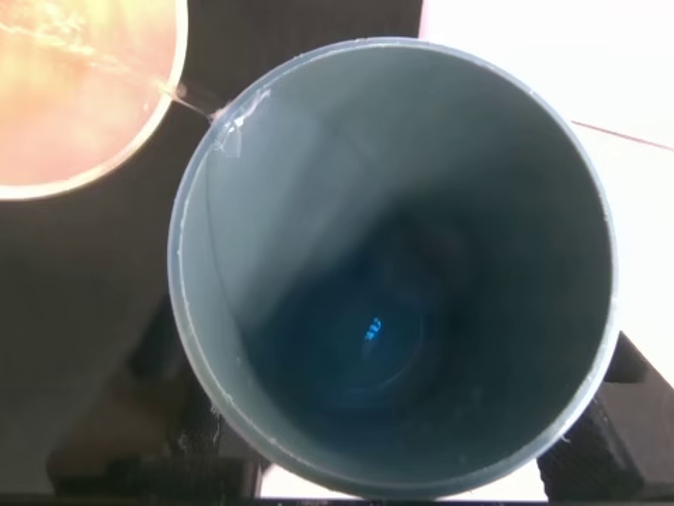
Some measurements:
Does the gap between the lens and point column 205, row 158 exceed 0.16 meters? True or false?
false
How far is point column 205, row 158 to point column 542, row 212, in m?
0.062 meters
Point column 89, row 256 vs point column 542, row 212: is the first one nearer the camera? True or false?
false
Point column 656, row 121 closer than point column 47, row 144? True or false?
false
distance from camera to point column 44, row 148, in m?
0.130 meters
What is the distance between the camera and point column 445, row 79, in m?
0.081 meters
